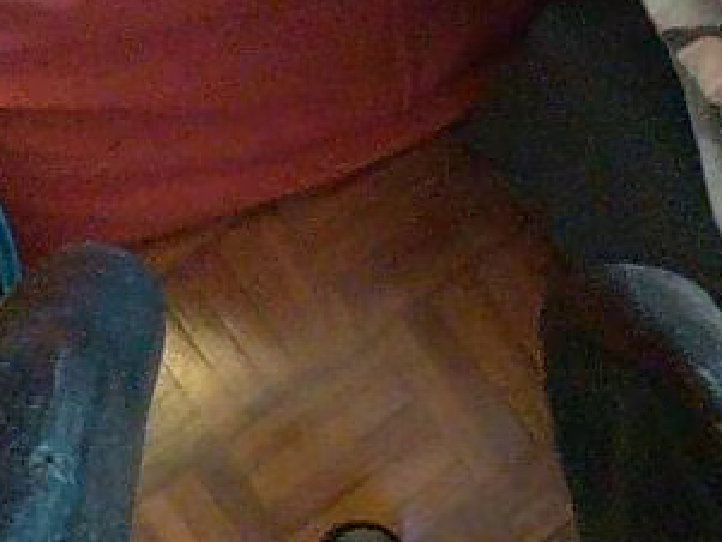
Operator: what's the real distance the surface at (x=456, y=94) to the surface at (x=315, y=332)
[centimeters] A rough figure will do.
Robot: 19 centimeters
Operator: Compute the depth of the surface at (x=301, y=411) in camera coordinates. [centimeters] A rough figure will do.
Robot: 65 centimeters
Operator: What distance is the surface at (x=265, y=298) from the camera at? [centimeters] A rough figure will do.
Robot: 66 centimeters
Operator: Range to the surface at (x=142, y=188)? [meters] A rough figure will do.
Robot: 0.55 meters
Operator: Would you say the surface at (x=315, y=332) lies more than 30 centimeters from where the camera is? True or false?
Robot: true
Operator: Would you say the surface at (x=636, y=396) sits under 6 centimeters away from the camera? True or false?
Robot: false
